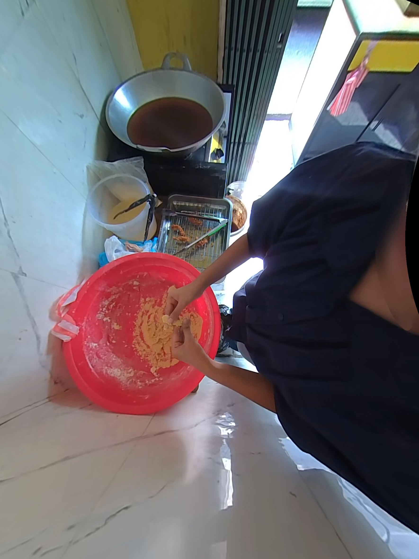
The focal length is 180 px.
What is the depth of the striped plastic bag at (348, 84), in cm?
111.4
